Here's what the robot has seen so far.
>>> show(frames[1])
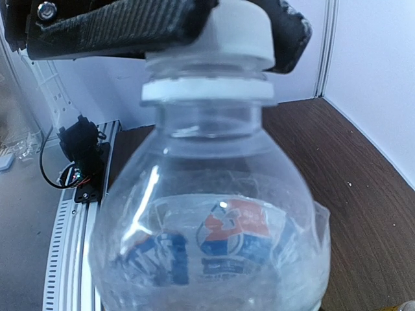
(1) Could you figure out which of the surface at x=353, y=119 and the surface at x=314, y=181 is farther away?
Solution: the surface at x=353, y=119
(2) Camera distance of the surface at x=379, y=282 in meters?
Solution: 0.253 metres
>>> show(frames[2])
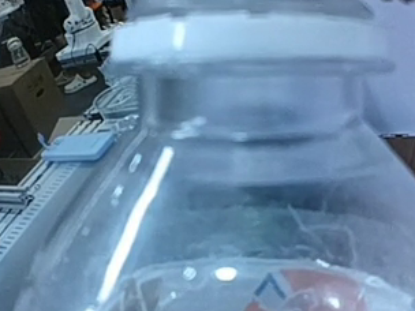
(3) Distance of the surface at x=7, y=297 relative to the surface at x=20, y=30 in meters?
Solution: 3.147 metres
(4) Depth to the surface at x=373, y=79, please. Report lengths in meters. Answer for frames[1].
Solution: 0.482 metres
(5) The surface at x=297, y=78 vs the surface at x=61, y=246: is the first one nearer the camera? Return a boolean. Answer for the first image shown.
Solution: false
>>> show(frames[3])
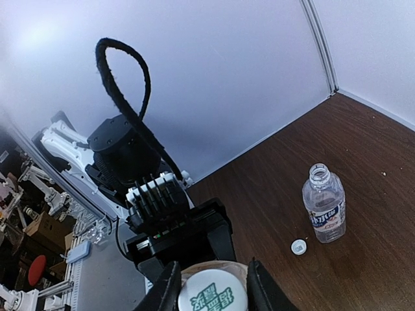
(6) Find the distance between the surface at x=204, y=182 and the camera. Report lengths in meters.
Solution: 0.698 metres
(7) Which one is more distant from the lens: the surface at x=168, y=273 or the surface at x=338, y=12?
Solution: the surface at x=338, y=12
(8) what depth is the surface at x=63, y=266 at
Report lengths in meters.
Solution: 1.315 metres
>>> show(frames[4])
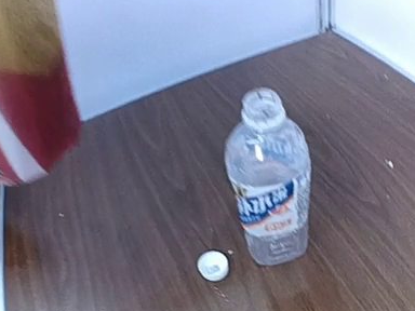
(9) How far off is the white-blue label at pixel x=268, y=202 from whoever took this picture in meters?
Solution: 0.290 metres
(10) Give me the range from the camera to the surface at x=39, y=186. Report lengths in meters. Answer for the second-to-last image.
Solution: 1.053 metres
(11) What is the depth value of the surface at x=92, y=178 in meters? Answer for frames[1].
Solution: 0.465 metres
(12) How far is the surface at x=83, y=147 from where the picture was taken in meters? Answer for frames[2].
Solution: 0.840 metres
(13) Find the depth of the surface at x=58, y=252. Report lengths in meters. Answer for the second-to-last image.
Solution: 2.106 metres
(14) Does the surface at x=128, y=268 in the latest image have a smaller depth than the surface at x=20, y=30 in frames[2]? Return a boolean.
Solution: true
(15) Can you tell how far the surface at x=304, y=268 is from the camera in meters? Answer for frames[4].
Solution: 0.363 metres
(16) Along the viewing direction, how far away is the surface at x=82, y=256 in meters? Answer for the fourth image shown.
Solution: 0.425 metres
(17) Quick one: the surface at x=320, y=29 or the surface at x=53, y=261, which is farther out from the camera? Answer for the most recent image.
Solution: the surface at x=320, y=29
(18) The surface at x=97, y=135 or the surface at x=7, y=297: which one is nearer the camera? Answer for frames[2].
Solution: the surface at x=7, y=297
